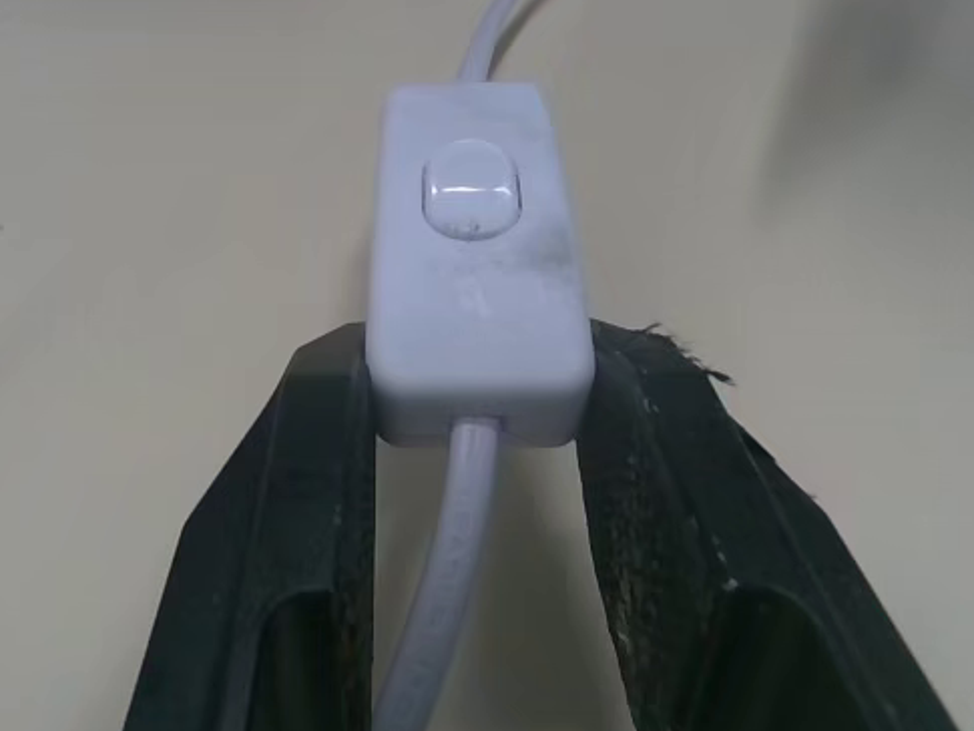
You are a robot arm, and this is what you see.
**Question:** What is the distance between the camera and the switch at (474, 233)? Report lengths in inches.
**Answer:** About 3.6 in from the camera.

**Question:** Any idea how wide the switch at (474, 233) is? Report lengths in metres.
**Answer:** I'd say 0.012 m.

